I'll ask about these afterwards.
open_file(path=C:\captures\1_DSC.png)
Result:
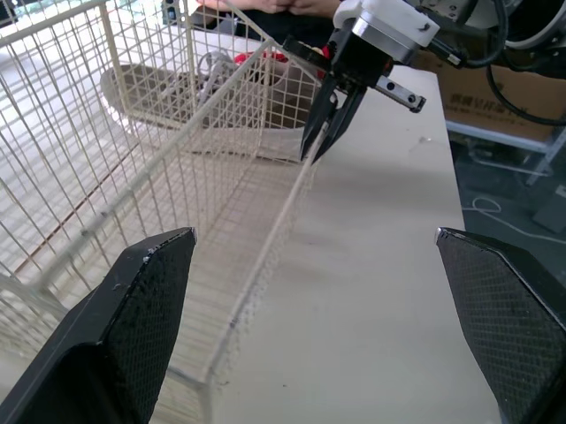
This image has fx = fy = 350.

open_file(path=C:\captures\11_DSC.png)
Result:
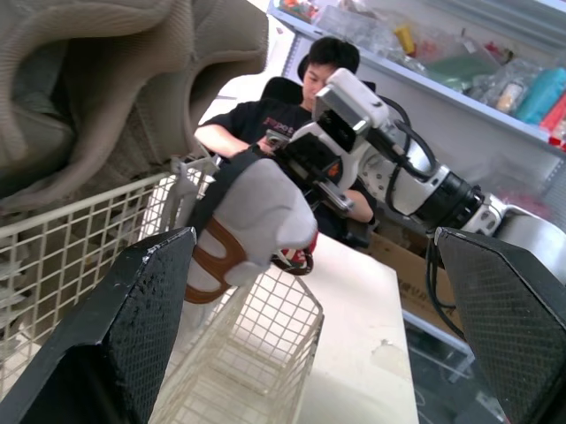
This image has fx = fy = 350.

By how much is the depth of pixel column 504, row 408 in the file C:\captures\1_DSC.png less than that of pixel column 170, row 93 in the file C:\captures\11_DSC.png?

10.1 cm

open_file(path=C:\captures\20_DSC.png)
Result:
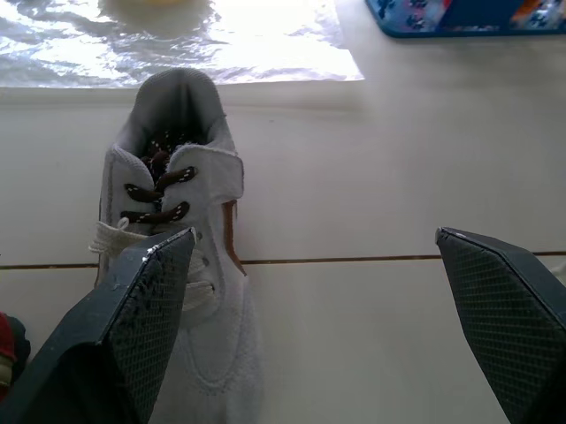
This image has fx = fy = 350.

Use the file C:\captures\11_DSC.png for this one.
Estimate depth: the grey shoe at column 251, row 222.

roughly 20.9 cm

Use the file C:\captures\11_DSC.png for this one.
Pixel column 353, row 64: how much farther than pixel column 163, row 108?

roughly 98.7 cm

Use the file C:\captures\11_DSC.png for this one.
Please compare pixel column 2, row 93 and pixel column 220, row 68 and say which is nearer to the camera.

pixel column 2, row 93

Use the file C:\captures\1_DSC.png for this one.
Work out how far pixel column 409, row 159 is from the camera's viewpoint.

roughly 44.2 cm

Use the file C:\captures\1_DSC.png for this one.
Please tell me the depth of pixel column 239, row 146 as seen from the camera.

roughly 38.1 cm

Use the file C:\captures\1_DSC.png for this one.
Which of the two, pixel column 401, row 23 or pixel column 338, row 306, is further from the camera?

pixel column 338, row 306

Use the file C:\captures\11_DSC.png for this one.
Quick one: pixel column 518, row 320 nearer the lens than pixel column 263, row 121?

yes

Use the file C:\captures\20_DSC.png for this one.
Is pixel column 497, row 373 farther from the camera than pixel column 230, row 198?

no

